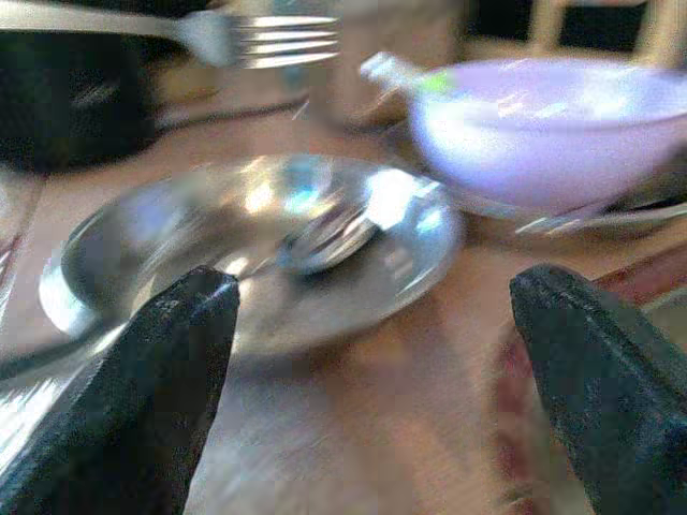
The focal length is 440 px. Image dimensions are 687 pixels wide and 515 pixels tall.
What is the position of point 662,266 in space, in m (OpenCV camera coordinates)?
(0.153, 0.006, 0.204)

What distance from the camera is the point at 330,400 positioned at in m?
0.14

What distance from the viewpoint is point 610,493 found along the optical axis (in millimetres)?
68

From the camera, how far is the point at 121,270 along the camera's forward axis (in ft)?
0.64

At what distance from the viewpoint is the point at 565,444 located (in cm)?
8.0

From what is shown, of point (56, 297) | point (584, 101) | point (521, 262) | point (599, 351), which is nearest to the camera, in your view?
point (599, 351)

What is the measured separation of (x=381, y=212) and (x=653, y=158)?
0.13 m

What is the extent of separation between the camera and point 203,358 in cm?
7.7

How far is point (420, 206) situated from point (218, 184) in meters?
0.11

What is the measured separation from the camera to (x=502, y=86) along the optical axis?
0.28 meters

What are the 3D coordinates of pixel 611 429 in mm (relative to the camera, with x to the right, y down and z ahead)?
(42, 27, 67)

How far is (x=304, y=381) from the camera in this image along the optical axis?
0.15 metres

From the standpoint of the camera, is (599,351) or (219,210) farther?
(219,210)

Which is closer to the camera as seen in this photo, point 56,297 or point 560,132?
point 56,297

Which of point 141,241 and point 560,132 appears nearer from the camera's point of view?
point 560,132

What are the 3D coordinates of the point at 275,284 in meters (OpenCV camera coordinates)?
(-0.031, 0.014, 0.198)

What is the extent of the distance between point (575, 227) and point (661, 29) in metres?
0.17

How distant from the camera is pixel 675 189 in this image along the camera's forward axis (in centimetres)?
21.7

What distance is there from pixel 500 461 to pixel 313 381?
64 mm

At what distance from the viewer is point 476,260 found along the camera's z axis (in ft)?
0.68

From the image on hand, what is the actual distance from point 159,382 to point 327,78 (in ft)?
1.09

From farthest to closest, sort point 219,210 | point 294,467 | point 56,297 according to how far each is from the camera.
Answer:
point 219,210, point 56,297, point 294,467

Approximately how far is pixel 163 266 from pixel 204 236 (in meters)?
0.03
